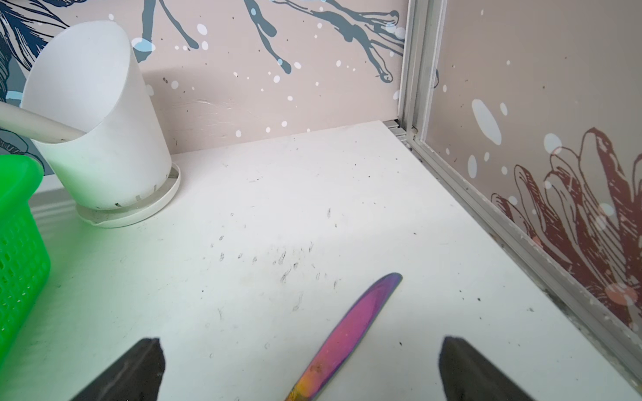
Comparing how far the iridescent metal knife seen at (x=350, y=323) and the point at (x=364, y=171) are from the camera, the nearer is the iridescent metal knife seen at (x=350, y=323).
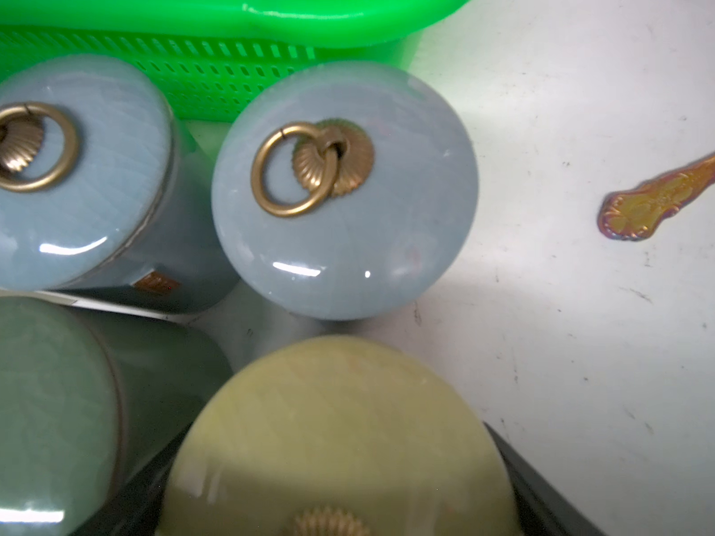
Comparing how far the tea canister seen at (x=341, y=417) and the point at (x=170, y=181) are from the camera, the nearer is the tea canister seen at (x=341, y=417).
